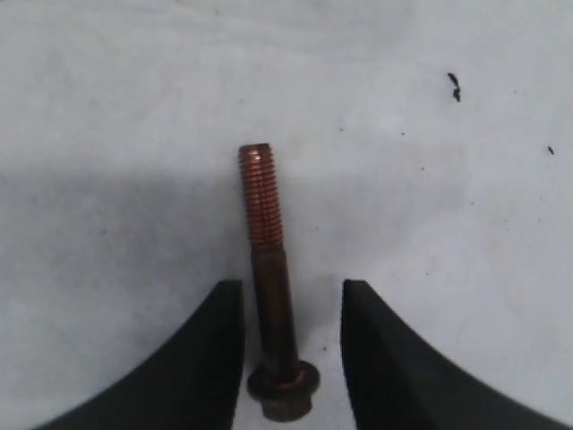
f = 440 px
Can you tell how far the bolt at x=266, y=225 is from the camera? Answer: 4.6 inches
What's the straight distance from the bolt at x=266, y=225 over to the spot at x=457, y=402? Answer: 2.5 inches
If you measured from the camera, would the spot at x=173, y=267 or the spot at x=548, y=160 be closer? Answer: the spot at x=173, y=267
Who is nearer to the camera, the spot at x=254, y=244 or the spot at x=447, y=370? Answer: the spot at x=447, y=370
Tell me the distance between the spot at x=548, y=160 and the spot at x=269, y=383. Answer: 5.4 inches
